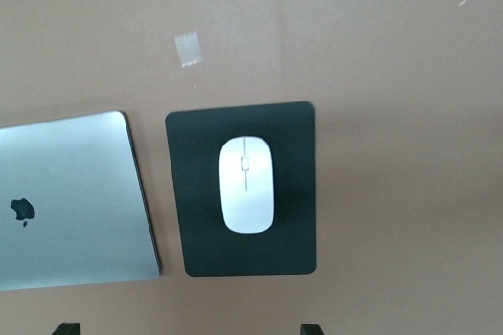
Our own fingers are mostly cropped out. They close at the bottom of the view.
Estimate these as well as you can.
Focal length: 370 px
### What's the offset between my fingertips and the laptop at column 34, row 203, per axis of my own frame?
[1] right 21.0cm, up 2.4cm, forward 29.0cm
[2] right 21.0cm, down 2.4cm, forward 29.0cm
[3] left 21.0cm, down 2.4cm, forward 29.0cm
[4] left 21.0cm, up 2.4cm, forward 29.0cm
[4] left 21.0cm, up 2.4cm, forward 29.0cm

